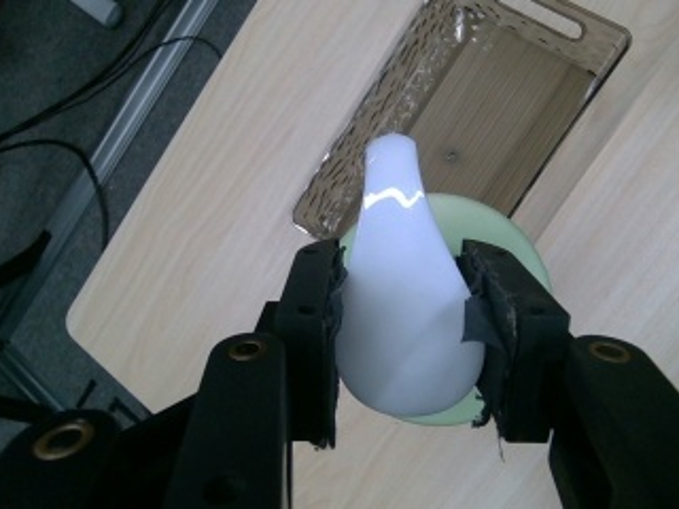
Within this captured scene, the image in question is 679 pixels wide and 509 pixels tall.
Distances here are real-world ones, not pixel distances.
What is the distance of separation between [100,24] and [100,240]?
59.8 cm

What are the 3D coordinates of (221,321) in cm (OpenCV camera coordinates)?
(-12.5, 7.1, 49.7)

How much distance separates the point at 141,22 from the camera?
1.258 metres

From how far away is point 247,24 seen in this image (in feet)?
1.623

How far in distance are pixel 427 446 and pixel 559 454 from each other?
15.54 inches

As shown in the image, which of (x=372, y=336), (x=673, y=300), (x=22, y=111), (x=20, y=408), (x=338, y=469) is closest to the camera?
(x=372, y=336)

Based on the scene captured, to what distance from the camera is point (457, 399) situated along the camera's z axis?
0.318 feet

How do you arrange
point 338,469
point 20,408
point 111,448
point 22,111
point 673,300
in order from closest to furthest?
point 111,448 < point 673,300 < point 338,469 < point 20,408 < point 22,111

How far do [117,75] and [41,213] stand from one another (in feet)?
1.472

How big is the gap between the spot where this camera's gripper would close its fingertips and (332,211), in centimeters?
35.3

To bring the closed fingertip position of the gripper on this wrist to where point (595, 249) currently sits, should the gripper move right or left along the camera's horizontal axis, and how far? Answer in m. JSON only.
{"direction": "right", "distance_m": 0.213}

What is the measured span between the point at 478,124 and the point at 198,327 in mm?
355

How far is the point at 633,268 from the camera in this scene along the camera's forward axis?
38.9 centimetres

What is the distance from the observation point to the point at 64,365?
1.315m

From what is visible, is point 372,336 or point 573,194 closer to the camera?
point 372,336

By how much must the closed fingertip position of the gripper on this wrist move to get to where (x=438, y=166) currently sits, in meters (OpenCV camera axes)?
(0.080, -0.092, 0.323)

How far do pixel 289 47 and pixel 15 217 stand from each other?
1257mm

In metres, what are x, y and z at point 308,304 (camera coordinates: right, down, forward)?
(-0.005, 0.009, 0.082)

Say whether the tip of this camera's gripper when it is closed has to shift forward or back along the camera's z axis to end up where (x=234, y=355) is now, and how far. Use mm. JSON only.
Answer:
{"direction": "back", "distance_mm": 40}

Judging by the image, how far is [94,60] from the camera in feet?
4.260

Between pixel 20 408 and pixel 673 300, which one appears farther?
pixel 20 408

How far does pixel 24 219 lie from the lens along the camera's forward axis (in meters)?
1.360

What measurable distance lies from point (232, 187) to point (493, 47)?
0.294m

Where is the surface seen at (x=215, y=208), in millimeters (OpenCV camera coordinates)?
(-133, -49, 501)

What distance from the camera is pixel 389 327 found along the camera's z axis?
9.5cm

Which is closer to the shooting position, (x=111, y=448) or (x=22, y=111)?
(x=111, y=448)

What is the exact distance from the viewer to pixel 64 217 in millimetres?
1317
